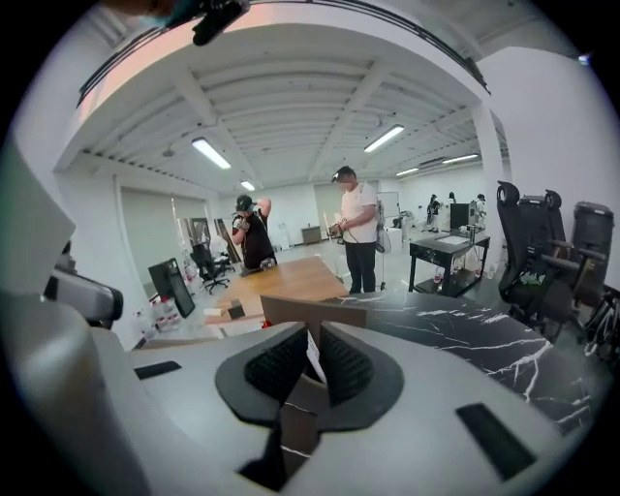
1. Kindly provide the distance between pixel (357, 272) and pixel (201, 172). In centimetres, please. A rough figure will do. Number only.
440
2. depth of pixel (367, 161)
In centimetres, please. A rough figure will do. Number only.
457
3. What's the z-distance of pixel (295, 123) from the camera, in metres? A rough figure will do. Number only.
2.10
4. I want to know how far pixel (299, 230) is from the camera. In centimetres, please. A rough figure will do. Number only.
546
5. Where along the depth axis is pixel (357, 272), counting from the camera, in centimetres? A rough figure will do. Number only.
201
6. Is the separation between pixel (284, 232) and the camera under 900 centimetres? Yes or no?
Yes
